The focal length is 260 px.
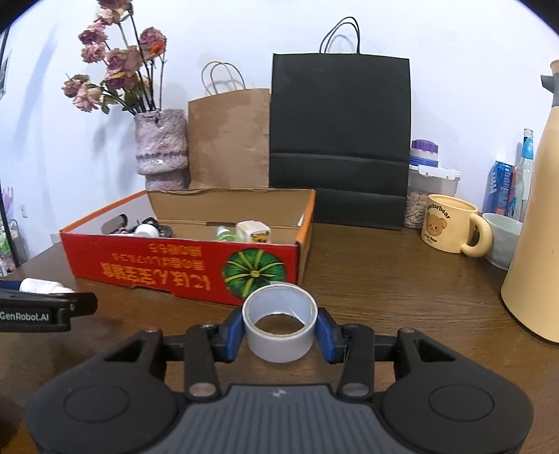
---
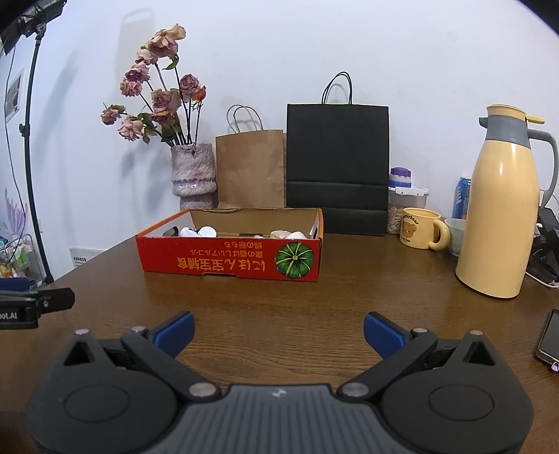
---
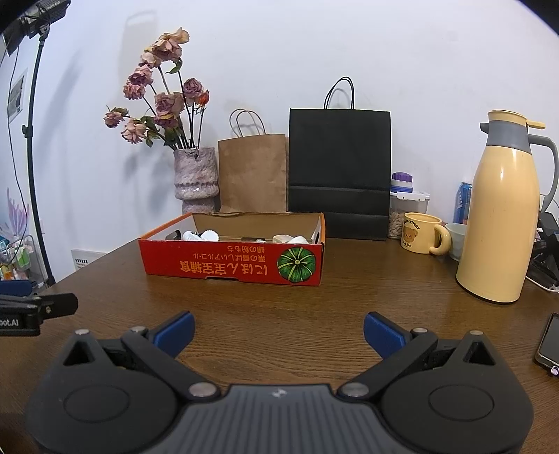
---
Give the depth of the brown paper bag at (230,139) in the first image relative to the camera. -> It's about 501 mm away.
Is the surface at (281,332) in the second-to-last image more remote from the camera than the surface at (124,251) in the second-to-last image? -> no
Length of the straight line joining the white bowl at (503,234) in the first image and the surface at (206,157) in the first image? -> The distance is about 589 mm.
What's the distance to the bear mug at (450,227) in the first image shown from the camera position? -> It's 343 mm away.
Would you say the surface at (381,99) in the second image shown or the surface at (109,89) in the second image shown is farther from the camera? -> Looks like the surface at (109,89) in the second image shown.
